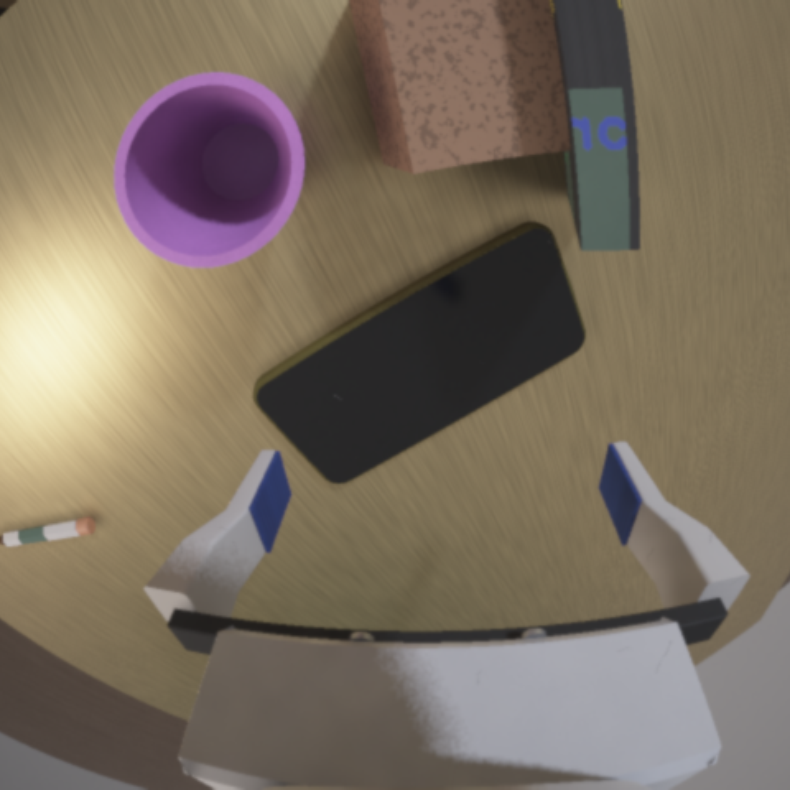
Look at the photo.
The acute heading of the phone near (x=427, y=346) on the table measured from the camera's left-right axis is 29°.
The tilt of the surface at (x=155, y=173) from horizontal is 83°.
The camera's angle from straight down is 33°.
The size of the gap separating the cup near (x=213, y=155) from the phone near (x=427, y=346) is 6 cm.
